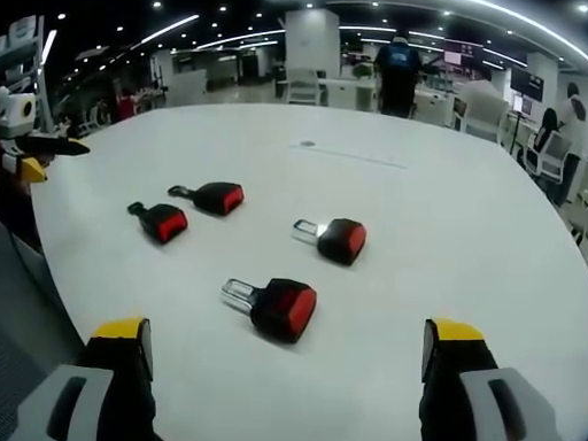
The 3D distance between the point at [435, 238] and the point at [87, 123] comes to 5353 mm.
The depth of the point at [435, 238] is 307 mm.
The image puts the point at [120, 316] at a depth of 199 mm.
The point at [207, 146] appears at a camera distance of 655 mm.
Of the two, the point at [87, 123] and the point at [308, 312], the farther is the point at [87, 123].
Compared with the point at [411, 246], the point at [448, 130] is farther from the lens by 633 mm.
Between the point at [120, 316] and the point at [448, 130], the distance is 1296 mm.
